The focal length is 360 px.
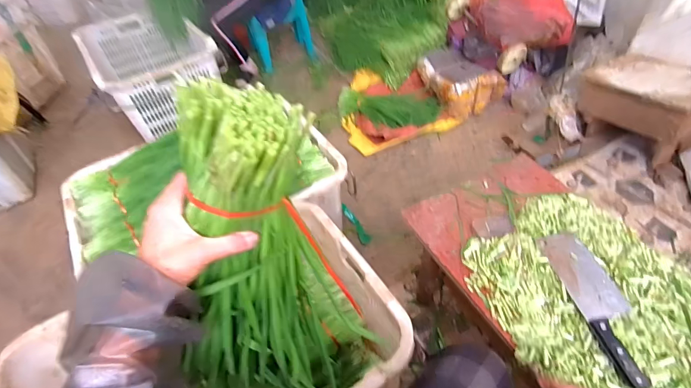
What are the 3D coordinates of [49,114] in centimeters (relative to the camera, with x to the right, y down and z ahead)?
(-156.9, -42.3, 203.9)

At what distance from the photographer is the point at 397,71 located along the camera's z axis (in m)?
1.94

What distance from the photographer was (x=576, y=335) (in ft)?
1.92

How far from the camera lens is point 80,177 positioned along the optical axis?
3.425 feet

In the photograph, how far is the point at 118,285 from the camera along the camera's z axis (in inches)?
13.86

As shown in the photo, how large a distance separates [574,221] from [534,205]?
0.285 feet

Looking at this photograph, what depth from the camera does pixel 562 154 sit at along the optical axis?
4.671 feet

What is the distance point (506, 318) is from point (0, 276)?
1.63 metres

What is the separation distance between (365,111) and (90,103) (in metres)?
1.66

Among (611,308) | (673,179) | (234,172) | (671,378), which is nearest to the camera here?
(234,172)

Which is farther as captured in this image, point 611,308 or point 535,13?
point 535,13

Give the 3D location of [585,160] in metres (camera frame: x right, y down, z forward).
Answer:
(1.007, -0.142, 1.460)

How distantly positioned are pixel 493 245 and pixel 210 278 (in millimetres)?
558

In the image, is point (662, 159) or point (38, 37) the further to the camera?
point (38, 37)

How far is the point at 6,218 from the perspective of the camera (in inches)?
57.07

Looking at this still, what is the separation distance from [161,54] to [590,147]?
220.4cm

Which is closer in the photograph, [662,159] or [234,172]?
[234,172]

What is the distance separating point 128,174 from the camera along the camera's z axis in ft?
3.57

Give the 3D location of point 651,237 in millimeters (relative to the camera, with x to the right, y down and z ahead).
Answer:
(1032, 146, 1159)

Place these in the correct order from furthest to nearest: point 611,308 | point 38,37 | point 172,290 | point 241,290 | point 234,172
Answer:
1. point 38,37
2. point 611,308
3. point 241,290
4. point 172,290
5. point 234,172

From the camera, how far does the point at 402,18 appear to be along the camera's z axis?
2.10 meters

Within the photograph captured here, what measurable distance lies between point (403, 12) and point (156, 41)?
138.0cm

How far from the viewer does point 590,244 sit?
689 mm
